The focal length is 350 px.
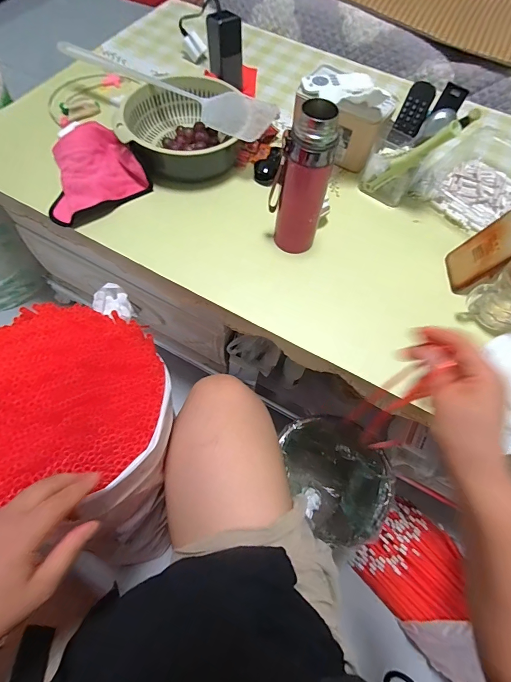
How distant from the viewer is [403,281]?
1.970 feet

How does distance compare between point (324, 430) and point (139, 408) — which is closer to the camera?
point (139, 408)

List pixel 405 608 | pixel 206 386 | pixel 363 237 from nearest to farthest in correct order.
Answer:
pixel 206 386
pixel 363 237
pixel 405 608

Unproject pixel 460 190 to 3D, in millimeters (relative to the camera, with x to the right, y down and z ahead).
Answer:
(395, -289, 681)

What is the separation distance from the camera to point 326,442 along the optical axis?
74.2 centimetres

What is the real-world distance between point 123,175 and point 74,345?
1.205ft

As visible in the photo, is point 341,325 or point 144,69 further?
point 144,69

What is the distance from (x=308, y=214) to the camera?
526mm

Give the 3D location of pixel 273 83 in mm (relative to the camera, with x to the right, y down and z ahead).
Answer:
(42, -600, 823)

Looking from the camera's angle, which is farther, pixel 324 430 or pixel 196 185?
pixel 324 430

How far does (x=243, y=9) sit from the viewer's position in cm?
128.8

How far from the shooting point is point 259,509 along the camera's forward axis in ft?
1.55

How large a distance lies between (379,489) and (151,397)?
460 mm

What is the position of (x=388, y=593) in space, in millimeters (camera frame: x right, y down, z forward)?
(286, 542, 758)

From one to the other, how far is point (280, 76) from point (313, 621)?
40.99 inches

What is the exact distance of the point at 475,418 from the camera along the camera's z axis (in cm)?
29.6

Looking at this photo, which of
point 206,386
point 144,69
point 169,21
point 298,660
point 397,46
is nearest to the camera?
point 298,660

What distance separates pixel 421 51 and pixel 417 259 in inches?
38.49

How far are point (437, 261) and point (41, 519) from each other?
64.8cm

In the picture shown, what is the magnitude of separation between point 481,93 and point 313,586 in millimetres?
1473

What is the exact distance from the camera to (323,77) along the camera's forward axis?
63.9 centimetres

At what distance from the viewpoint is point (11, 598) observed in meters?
0.27

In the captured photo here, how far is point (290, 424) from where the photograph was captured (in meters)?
0.68
